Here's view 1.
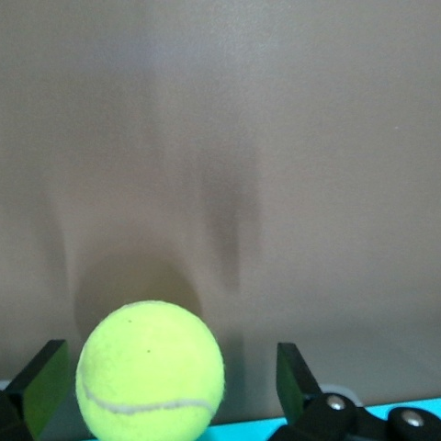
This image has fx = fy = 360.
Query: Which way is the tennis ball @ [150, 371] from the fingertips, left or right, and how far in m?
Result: 0.009 m to the left
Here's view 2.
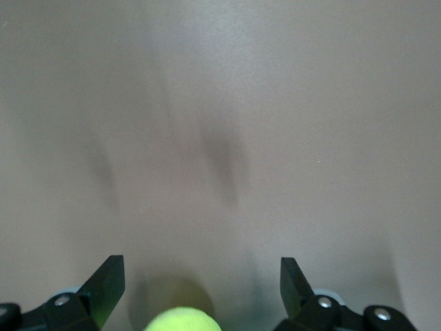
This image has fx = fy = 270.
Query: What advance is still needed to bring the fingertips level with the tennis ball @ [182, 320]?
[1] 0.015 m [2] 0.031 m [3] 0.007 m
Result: 2
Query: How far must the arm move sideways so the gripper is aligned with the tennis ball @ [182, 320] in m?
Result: 0.019 m to the left
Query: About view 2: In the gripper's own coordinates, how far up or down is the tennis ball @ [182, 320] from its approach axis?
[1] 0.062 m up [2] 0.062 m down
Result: 2
